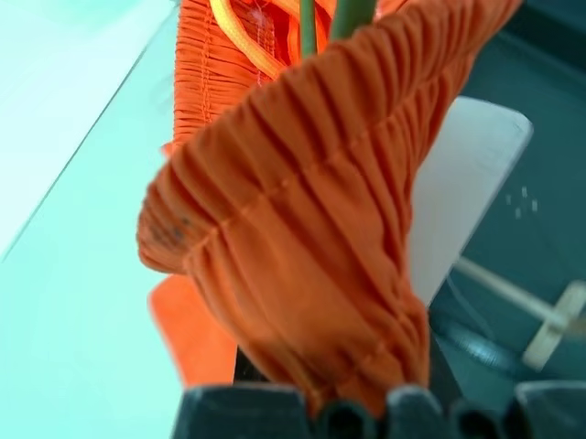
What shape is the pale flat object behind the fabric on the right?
flat with rounded corners
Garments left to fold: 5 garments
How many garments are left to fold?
There are 5 garments left to fold.
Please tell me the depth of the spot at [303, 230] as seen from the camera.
0.094 m
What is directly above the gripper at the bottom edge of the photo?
the gathered orange fabric
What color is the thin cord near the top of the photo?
The cord is bright yellow-orange.
